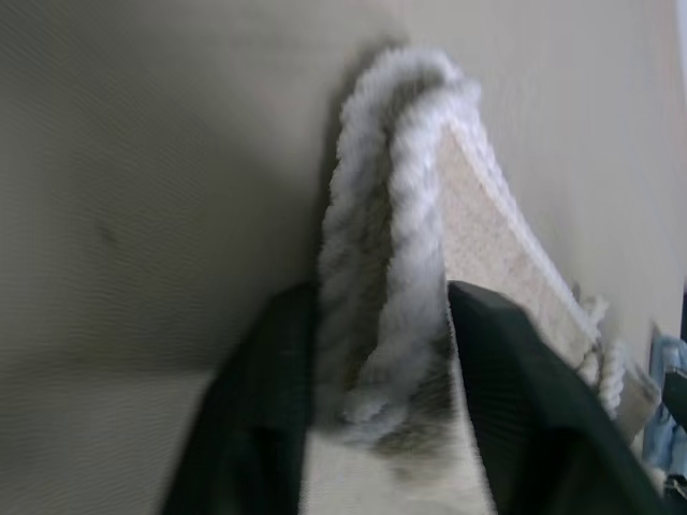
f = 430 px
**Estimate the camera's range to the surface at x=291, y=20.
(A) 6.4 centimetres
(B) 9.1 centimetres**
B

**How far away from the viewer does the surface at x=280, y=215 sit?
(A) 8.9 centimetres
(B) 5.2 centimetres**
A

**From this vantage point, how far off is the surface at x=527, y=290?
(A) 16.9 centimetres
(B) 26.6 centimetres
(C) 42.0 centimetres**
A

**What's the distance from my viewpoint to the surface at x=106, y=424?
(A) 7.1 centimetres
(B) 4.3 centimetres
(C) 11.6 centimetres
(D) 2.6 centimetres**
A

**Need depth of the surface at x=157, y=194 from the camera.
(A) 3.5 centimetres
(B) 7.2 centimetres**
B

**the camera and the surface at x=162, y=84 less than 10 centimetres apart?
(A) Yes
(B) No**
A

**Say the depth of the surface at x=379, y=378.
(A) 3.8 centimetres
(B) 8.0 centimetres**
B

